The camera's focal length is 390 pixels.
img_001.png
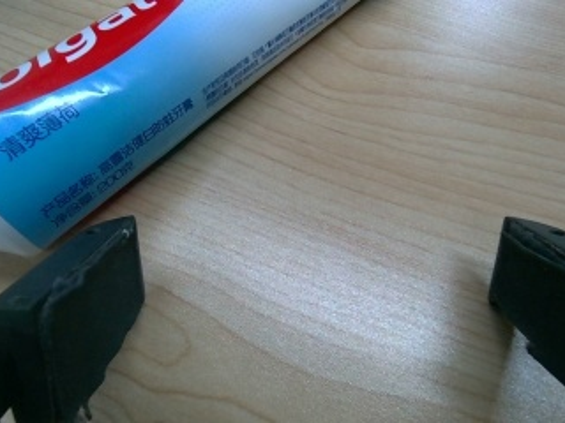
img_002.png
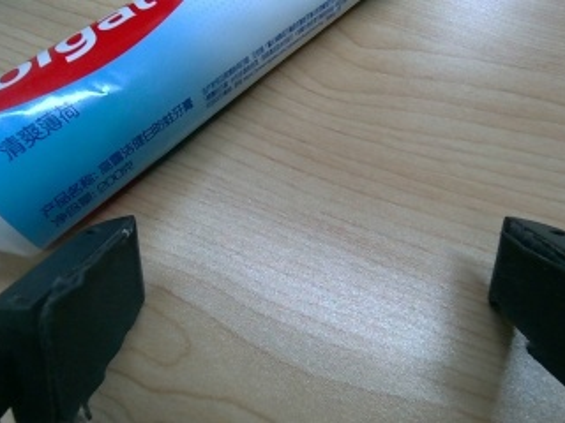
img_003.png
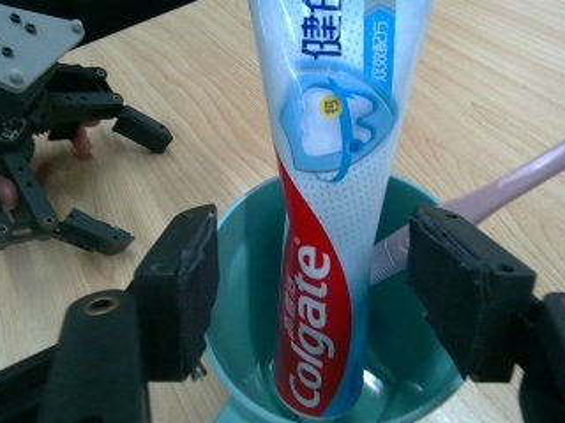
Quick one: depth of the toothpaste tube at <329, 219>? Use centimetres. 10.6cm
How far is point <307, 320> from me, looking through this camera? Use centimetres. 12.0cm
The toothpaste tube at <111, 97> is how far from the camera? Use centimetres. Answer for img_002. 9.1cm
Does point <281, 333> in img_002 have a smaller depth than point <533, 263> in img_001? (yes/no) no
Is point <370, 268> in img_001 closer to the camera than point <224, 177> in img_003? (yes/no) yes
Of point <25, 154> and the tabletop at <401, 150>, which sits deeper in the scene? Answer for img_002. the tabletop at <401, 150>
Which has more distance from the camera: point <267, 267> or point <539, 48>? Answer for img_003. point <539, 48>
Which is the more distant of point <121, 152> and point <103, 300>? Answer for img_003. point <121, 152>
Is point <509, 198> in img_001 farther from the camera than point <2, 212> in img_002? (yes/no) yes
